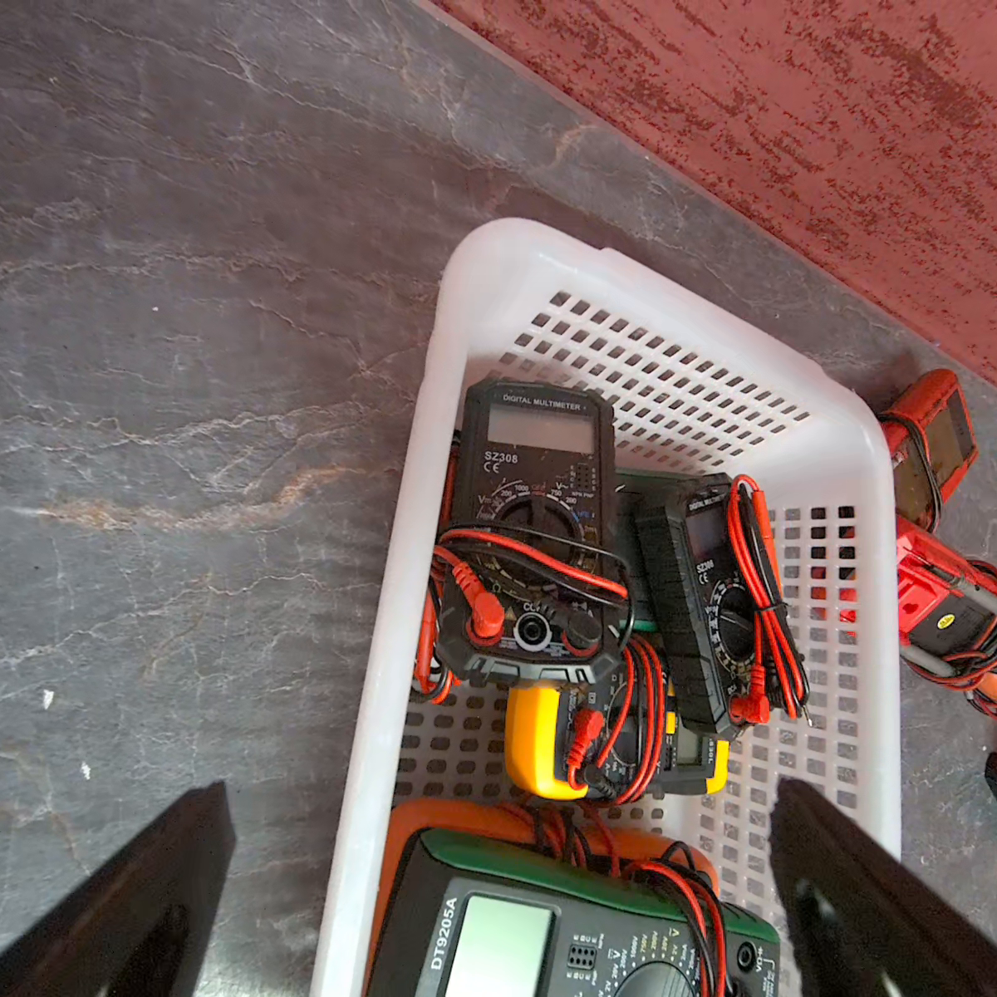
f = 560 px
As the image shows it, is the orange multimeter @ <930, 441> left or right of the white perforated basket @ <554, 309>?
=> Right
In the picture, would the orange multimeter @ <930, 441> be moved right or left to get to the dark multimeter @ <504, 922>?
=> Left
With respect to the camera, is the black multimeter @ <704, 607> moved farther or closer when it's brought to the orange multimeter @ <930, 441>?
=> Farther
